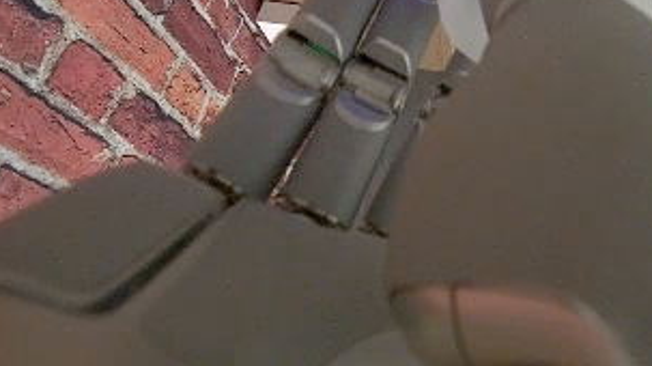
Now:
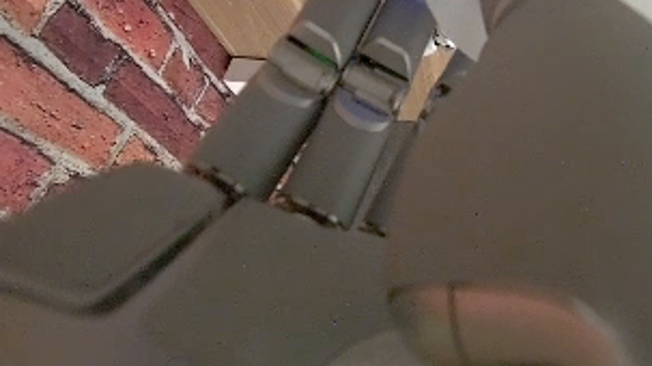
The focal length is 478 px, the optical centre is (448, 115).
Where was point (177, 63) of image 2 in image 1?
[219, 1]
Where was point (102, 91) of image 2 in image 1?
[161, 20]
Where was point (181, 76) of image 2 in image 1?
[222, 13]
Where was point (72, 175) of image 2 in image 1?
[138, 92]
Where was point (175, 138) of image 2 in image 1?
[215, 70]
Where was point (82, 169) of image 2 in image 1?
[146, 87]
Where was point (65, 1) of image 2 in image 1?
out of view
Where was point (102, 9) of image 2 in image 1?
out of view
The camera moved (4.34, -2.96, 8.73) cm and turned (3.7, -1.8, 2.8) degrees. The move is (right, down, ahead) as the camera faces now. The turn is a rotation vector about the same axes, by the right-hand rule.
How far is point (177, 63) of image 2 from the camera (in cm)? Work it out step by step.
Match in image 1: (219, 1)
Lens distortion: small, but non-square pixels can throw off triangulation
Estimated depth: about 67.3 cm
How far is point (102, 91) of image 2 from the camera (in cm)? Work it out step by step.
Match in image 1: (161, 20)
Lens distortion: small, but non-square pixels can throw off triangulation
Estimated depth: about 56.1 cm
